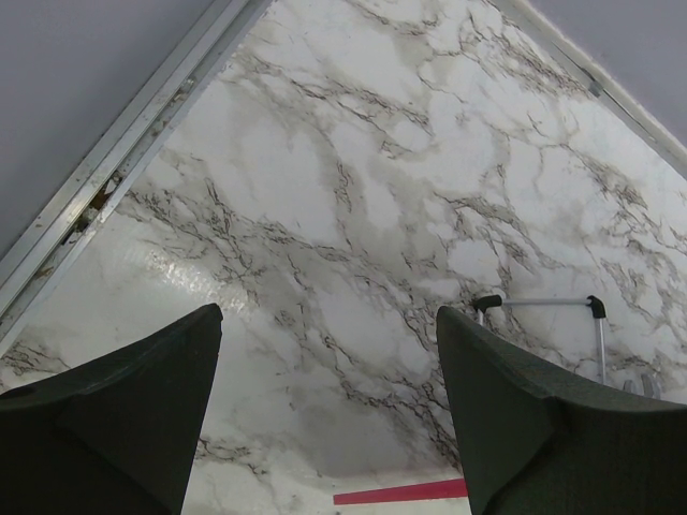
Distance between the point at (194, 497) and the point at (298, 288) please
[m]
0.157 m.
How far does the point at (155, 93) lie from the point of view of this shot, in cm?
31.9 cm.
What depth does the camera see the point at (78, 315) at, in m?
0.265 m.
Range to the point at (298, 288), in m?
0.317 m.
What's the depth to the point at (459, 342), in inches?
4.7 in.
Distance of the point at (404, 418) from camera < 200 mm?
No.
